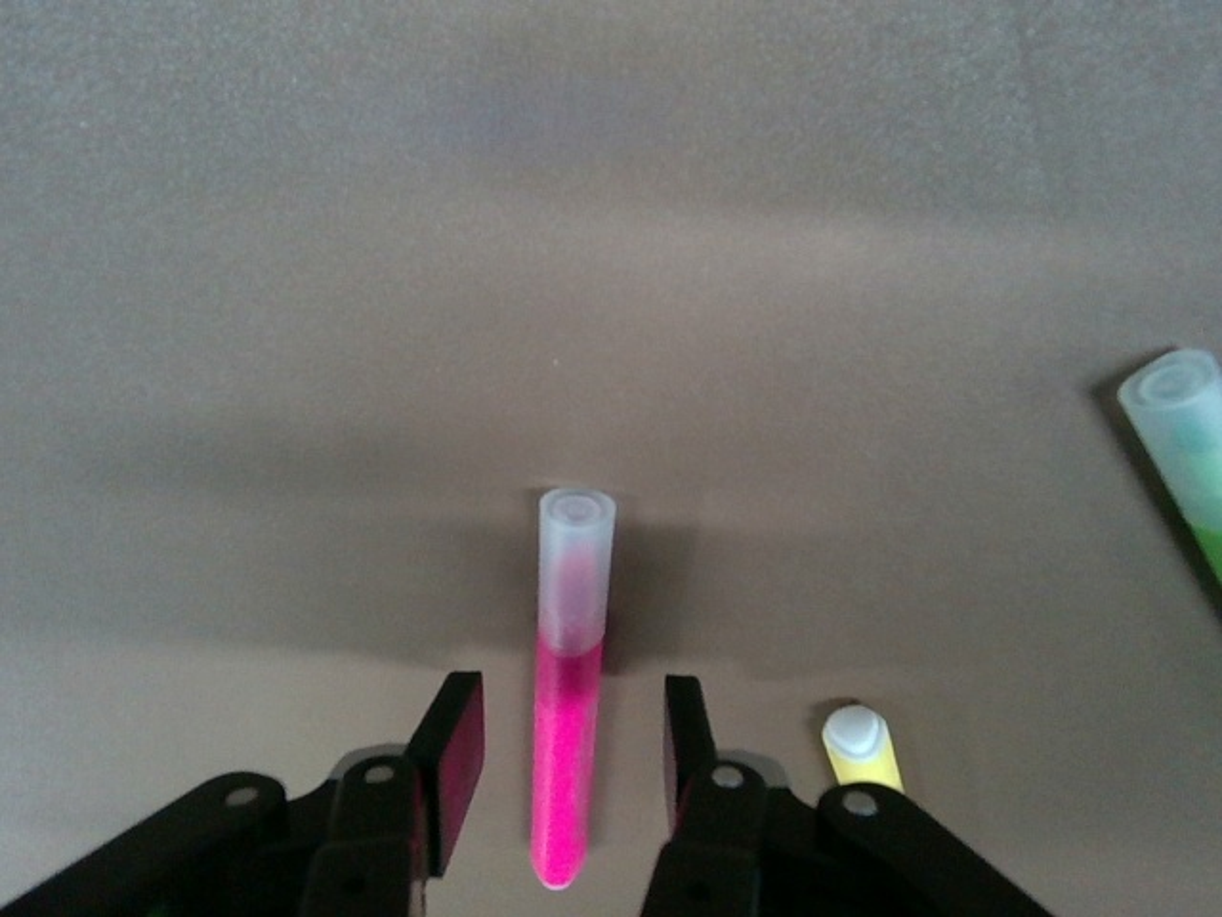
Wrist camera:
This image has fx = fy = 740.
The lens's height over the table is 13.1 centimeters.
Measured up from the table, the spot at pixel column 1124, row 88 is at 0.0 centimeters.
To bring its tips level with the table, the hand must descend 2.3 centimeters.
